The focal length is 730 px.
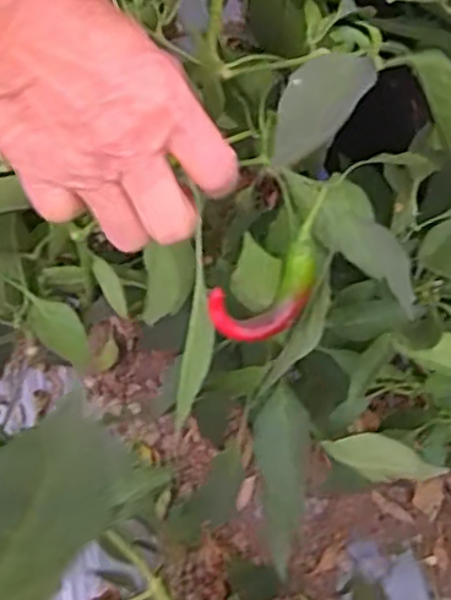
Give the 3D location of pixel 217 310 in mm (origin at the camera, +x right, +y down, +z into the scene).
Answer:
(-4, 5, 361)

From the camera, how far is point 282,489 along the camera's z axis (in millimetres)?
740

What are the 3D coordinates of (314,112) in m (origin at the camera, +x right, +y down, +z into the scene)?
(0.031, -0.067, 0.253)

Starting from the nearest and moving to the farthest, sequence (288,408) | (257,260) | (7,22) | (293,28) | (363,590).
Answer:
(7,22)
(257,260)
(293,28)
(363,590)
(288,408)

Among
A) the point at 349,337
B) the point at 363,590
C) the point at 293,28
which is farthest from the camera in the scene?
the point at 363,590

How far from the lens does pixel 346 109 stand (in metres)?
0.246

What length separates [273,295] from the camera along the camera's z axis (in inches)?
14.45

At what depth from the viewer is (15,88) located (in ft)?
0.919

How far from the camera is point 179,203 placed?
0.304m

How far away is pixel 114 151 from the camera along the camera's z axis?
0.289m

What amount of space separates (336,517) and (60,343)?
0.361 meters

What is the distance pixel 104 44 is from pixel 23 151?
0.180ft

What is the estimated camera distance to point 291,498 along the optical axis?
28.91 inches

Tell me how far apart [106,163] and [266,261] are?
0.098m

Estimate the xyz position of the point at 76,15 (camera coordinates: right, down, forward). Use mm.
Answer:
(-57, -109, 276)

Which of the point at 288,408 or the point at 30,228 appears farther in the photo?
the point at 288,408

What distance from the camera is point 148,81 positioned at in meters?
0.282

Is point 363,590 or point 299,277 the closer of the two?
point 299,277

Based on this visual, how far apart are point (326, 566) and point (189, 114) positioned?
53.8 centimetres

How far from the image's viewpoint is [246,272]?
35.6 cm

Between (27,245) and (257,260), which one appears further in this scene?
(27,245)

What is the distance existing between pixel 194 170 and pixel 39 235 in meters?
0.230

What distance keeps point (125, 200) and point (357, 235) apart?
0.162 metres
